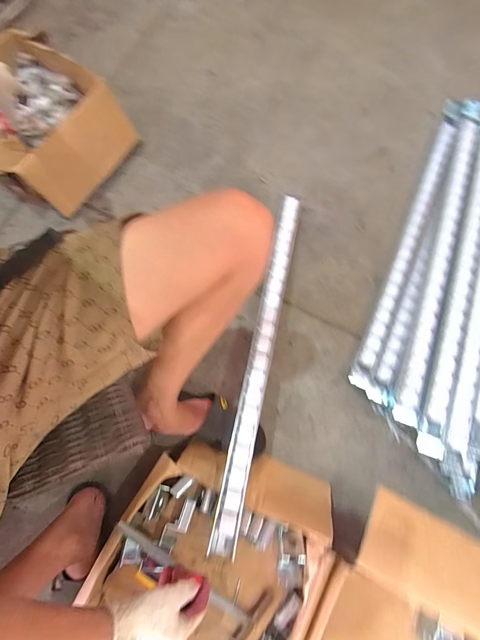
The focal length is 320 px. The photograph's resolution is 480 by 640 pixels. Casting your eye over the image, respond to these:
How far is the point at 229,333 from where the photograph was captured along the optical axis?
741 mm

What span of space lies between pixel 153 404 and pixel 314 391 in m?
0.358

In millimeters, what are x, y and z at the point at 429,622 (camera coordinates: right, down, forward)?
(330, 528, 525)

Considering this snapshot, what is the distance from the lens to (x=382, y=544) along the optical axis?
51.9 cm

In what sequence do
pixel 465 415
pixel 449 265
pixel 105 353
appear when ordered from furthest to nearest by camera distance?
1. pixel 449 265
2. pixel 465 415
3. pixel 105 353

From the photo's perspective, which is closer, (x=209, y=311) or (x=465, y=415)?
(x=209, y=311)

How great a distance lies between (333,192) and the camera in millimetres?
880

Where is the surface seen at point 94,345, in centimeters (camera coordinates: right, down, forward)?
(-19.2, 3.5, 41.7)

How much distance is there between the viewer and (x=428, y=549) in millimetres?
517

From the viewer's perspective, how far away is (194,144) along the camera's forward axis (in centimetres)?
92.5

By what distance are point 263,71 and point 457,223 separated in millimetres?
746

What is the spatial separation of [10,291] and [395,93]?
123.9 centimetres

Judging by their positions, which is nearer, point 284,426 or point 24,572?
point 24,572

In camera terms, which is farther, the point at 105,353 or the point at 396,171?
the point at 396,171

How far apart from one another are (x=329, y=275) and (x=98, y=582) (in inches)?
30.92

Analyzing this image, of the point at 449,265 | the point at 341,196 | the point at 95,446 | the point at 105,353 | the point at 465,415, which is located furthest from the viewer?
the point at 341,196

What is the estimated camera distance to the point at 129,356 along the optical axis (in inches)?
17.43

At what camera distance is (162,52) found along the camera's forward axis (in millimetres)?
1045

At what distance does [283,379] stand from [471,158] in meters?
0.765

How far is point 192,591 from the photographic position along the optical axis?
1.491 feet

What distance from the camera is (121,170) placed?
896mm

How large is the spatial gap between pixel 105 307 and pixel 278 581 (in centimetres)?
54.9

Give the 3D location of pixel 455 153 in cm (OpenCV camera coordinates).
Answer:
(58.1, -44.7, 87.7)
